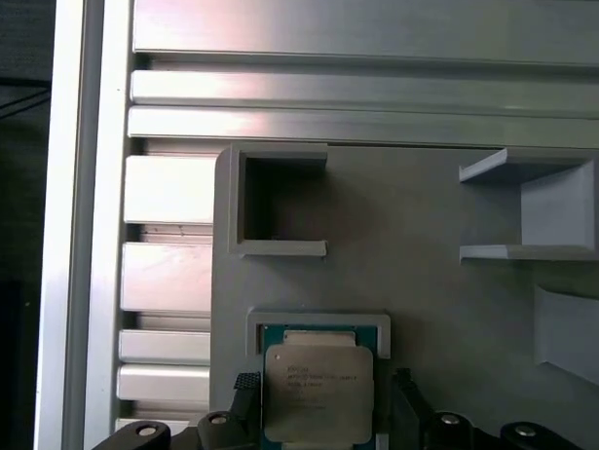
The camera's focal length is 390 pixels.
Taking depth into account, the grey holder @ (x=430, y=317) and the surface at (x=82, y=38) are 20.3 cm apart.
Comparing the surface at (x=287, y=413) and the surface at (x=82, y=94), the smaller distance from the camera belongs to the surface at (x=287, y=413).
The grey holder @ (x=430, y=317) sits 16.5 cm from the camera.
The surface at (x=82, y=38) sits 18.0 cm from the camera.
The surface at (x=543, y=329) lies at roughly 16.3 cm from the camera.
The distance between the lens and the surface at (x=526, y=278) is 16.6 cm.
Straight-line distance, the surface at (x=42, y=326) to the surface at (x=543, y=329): 22.2 cm.
